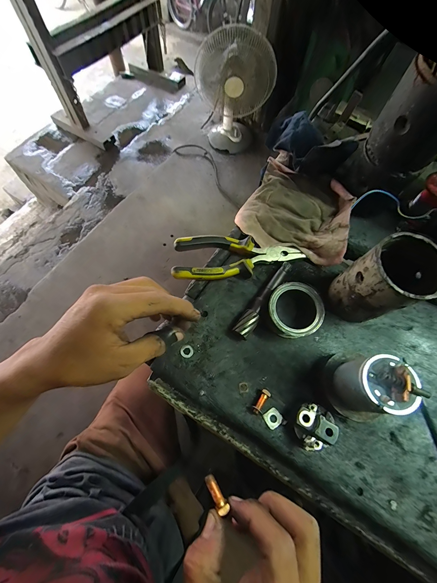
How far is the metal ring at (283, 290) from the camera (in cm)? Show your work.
Opposite edges: (267, 310), (325, 310)
Physical span across the line of sight ≈ 7.0 cm
Span in the image = 325 − 267 = 58 px
Focal length ≈ 250 px
Depth = focal length × physical span ÷ span in the image = 250 × 7.0 ÷ 58 = 30.2 cm
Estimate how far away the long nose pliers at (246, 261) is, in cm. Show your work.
Opposite edges: (176, 250), (301, 251)
Physical span across the line of sight ≈ 16.2 cm
Span in the image = √((301 − 176)² + (251 − 250)²) = 125 px
Depth = focal length × physical span ÷ span in the image = 250 × 16.2 ÷ 125 = 32.4 cm
